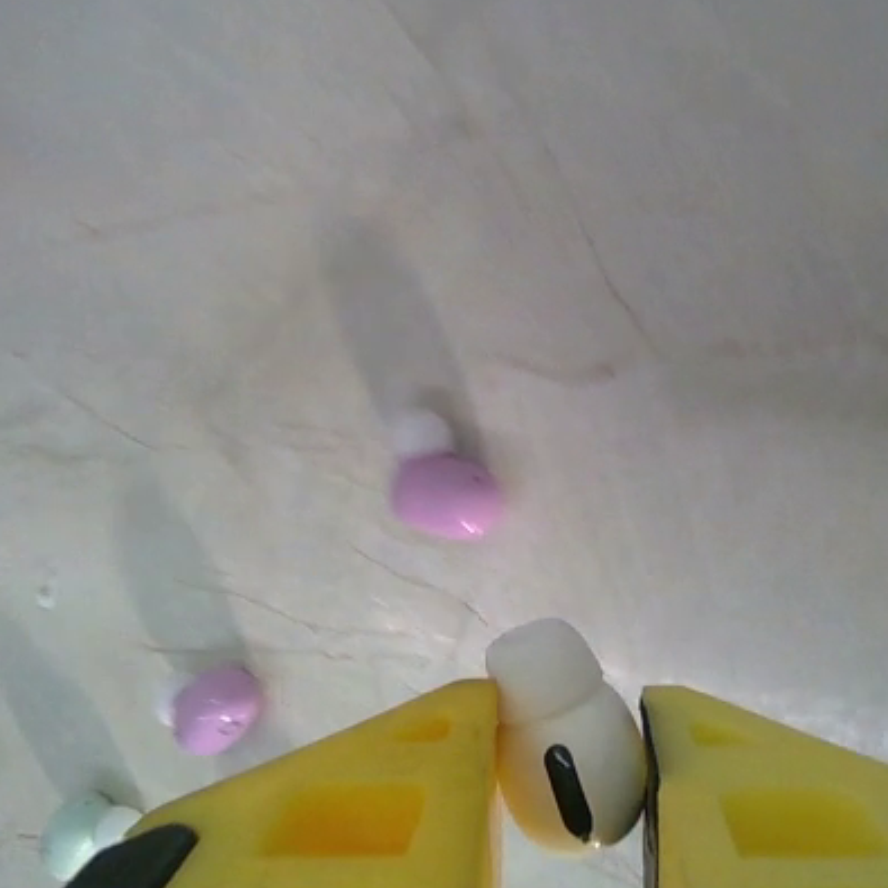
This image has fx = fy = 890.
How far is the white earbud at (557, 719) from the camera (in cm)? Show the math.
Real size ≈ 2.2 cm
Endpoints: (529, 623), (596, 847)
Size in the image = sqrt((596 - 529)^2 + (847 - 623)^2) = 234 px
Depth = focal length * real size / size in the image = 890 * 2.2 / 234 = 8.4 cm
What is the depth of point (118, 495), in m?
0.210
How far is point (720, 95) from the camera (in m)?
0.151
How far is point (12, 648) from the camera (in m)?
0.229
